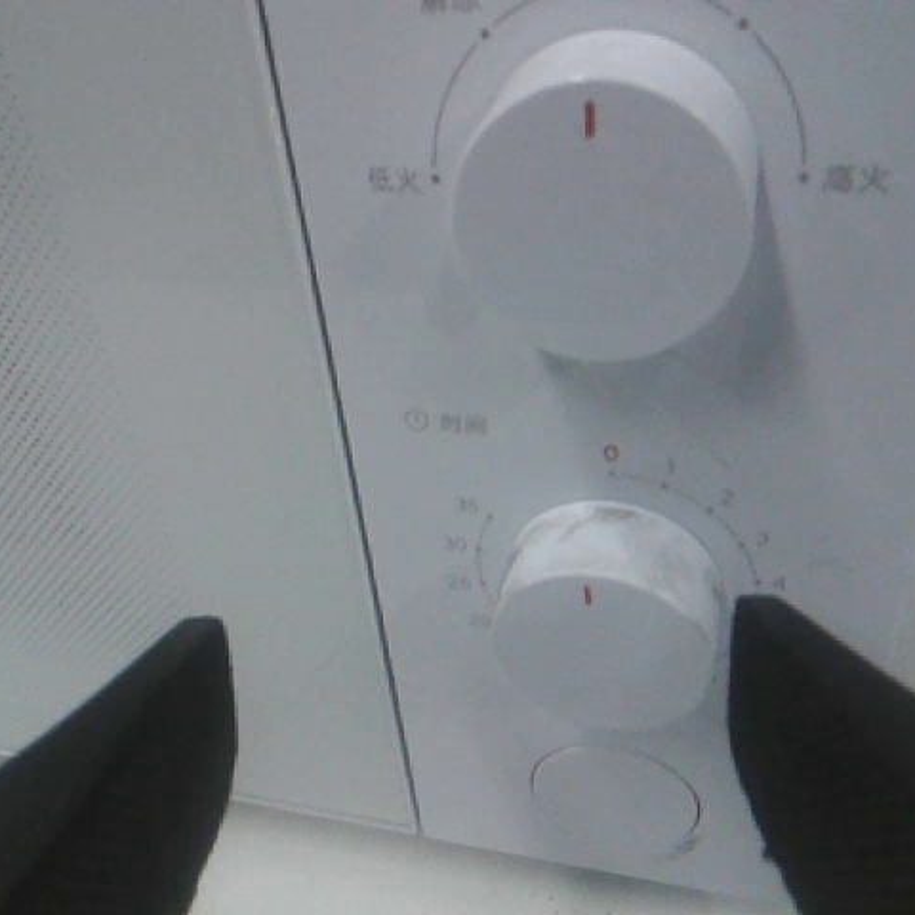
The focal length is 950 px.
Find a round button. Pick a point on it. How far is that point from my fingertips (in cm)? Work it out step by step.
Where the fingertips would meet: pixel (508, 745), depth ≈ 11.6 cm
Round button: pixel (620, 803), depth ≈ 19.6 cm
Forward = object depth - fingertip depth = 19.6 - 11.6 = 8.0 cm
Right of the fingertips ≈ 2.6 cm
Down from the fingertips ≈ 3.9 cm
Distance = sqrt(forward^2 + right^2 + down^2) = sqrt(8.0^2 + 2.6^2 + 3.9^2) = 9.3 cm
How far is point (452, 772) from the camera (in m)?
0.20
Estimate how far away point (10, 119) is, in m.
0.14
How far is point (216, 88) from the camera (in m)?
0.13
